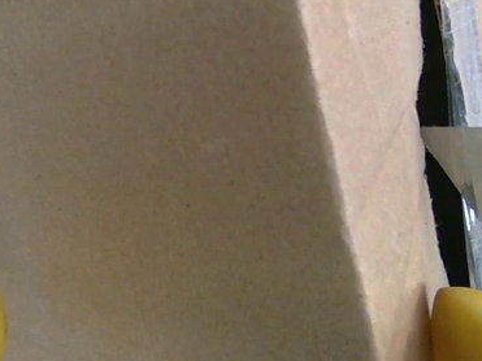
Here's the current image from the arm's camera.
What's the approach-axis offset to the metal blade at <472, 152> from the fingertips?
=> 2.5 cm
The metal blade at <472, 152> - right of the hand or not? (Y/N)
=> Y
